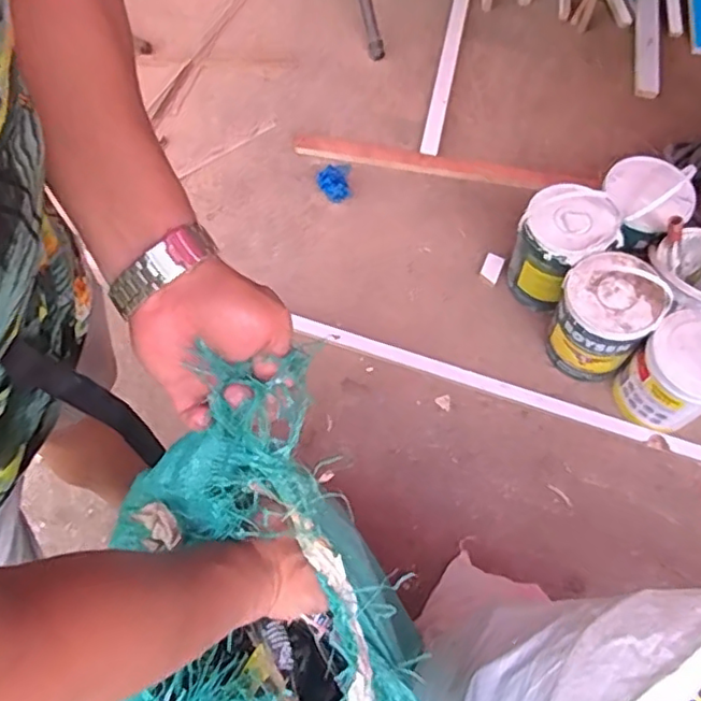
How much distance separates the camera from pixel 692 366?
1.11 metres

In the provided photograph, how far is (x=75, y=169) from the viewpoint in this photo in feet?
1.21

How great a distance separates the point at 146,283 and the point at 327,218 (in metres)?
1.19

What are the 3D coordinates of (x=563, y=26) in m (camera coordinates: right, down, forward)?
(0.614, -0.930, 1.836)

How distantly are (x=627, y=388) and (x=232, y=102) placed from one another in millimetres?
1224

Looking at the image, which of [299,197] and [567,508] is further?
[299,197]

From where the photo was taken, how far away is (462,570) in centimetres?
113.1

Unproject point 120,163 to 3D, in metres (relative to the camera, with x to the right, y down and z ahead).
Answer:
(-0.132, -0.107, 0.374)

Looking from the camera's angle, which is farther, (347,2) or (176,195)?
(347,2)

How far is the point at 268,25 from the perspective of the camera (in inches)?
71.90

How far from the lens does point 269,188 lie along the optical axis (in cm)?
157.9

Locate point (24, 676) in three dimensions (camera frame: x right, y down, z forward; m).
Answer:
(-0.126, 0.126, 0.252)

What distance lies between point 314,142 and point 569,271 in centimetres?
75.4

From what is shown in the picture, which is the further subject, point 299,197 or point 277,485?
point 299,197

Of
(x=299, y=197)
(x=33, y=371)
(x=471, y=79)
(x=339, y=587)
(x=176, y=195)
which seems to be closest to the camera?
(x=176, y=195)

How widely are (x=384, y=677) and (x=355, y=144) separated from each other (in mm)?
1326

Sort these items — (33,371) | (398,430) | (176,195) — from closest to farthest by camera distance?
1. (176,195)
2. (33,371)
3. (398,430)

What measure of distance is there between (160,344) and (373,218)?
3.856 feet

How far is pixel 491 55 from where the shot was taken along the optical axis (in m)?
1.81

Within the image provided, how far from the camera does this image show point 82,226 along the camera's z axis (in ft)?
1.24

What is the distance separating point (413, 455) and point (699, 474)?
55.9cm

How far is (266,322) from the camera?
0.39 metres

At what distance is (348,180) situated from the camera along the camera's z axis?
152.8 centimetres
